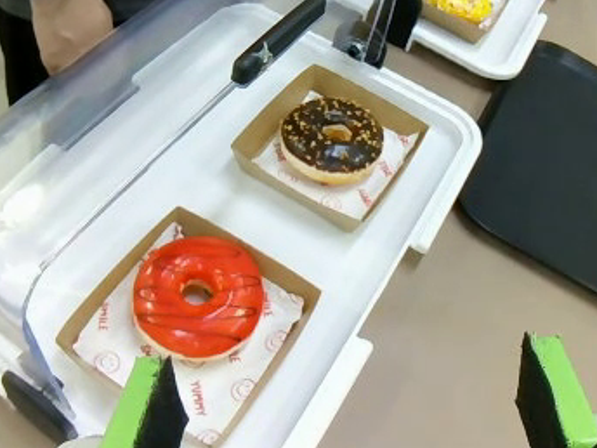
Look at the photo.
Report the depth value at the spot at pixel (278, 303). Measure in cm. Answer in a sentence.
The range from the camera to the spot at pixel (278, 303) is 46.2 centimetres.
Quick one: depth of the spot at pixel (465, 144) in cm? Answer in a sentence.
From the viewpoint of this photo, the spot at pixel (465, 144) is 58.3 centimetres away.
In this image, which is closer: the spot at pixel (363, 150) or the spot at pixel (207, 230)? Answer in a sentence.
Between the spot at pixel (363, 150) and the spot at pixel (207, 230), the one closer to the camera is the spot at pixel (207, 230).
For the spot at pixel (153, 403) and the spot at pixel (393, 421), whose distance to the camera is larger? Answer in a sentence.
Of the spot at pixel (153, 403) and the spot at pixel (393, 421), the one with the larger depth is the spot at pixel (393, 421).
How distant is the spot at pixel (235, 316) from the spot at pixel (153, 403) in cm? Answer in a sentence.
The real-world distance between the spot at pixel (153, 403) and the spot at pixel (235, 316) is approximately 30.2 centimetres.
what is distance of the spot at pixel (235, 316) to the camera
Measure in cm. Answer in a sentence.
The image puts the spot at pixel (235, 316) at a depth of 42.3 centimetres.
